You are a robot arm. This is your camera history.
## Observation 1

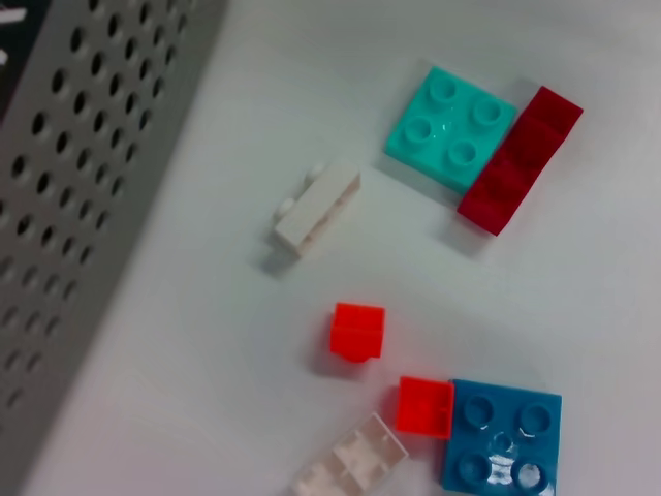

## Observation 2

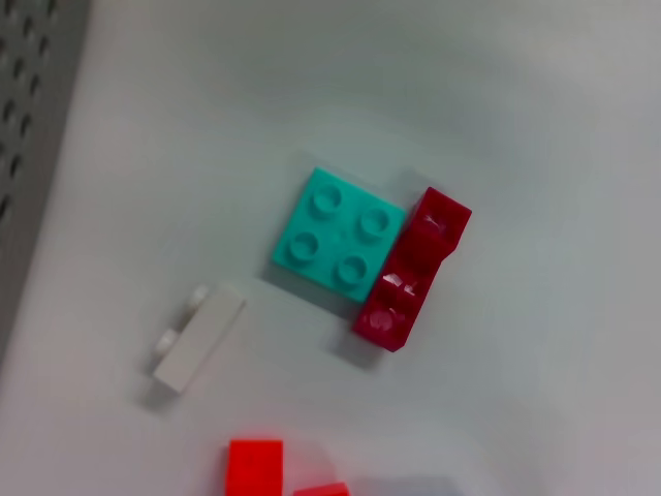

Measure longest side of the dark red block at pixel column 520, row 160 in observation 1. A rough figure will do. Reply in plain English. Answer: About 5 centimeters.
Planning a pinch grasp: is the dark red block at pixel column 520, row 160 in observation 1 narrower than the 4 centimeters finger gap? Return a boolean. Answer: true
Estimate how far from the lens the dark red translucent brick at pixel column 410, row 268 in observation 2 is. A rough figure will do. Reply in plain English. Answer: 19 centimeters.
